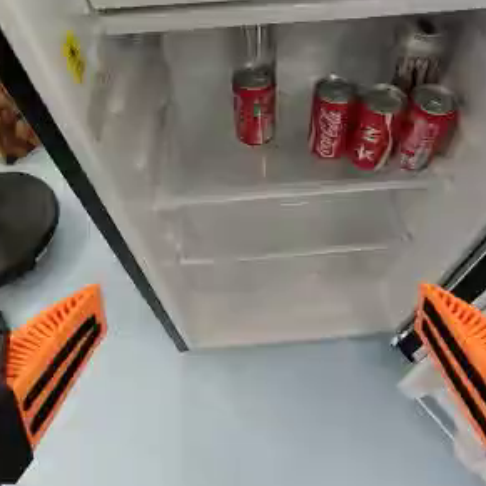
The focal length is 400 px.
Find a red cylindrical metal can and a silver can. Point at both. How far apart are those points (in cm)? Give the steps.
Red cylindrical metal can: pixel (334, 94), depth ~ 48.1 cm
Silver can: pixel (425, 39), depth ~ 45.8 cm
Offset across the image ~ 11.5 cm
Depth offset = 48.1 - 45.8 = 2.3 cm
Distance = sqrt(offset across the image**2 + depth offset**2) = sqrt(11.5**2 + 2.3**2) = 11.7 cm
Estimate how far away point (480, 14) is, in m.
0.43
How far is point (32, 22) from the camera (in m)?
0.24
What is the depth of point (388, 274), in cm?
77.9
